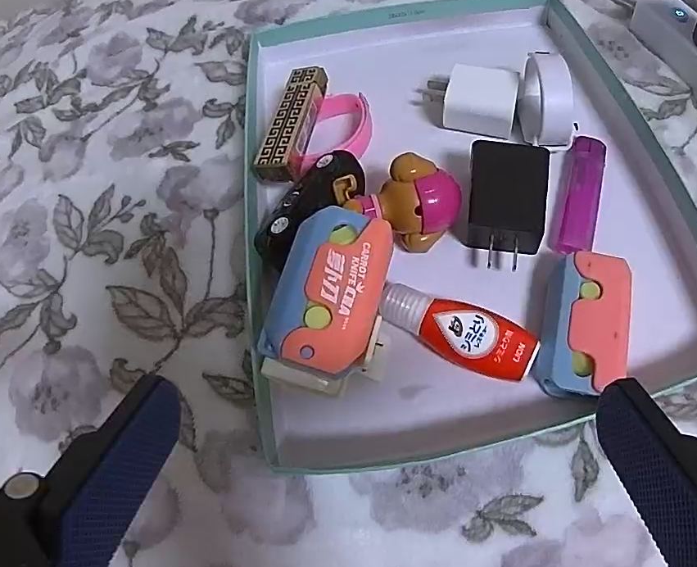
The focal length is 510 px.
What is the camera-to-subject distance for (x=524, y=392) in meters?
0.218

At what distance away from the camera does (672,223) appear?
0.781ft

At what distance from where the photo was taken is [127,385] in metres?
0.250

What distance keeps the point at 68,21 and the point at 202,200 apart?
0.367m

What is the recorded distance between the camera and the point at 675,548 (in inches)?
2.60

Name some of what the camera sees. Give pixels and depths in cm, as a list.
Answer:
- gold patterned block (290, 126): 26.4 cm
- red bottle (470, 331): 21.5 cm
- white power strip (680, 38): 27.9 cm
- purple lighter (581, 196): 24.9 cm
- shallow teal-rimmed box (655, 207): 24.9 cm
- white charger (478, 102): 26.8 cm

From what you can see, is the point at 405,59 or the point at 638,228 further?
the point at 405,59

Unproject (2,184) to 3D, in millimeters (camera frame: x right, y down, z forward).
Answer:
(-289, -73, 342)

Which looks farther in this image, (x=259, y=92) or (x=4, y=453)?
(x=259, y=92)

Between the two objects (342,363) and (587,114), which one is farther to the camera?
(587,114)

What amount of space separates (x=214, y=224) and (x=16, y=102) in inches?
11.94

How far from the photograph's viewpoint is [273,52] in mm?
339

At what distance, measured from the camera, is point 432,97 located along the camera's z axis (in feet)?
1.011

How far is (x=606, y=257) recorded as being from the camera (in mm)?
219

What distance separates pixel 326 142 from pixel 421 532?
22.4cm

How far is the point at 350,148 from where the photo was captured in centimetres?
27.6

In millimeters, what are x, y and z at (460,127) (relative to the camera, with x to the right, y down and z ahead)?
(67, -93, 286)

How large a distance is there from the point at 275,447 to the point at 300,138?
0.160 meters
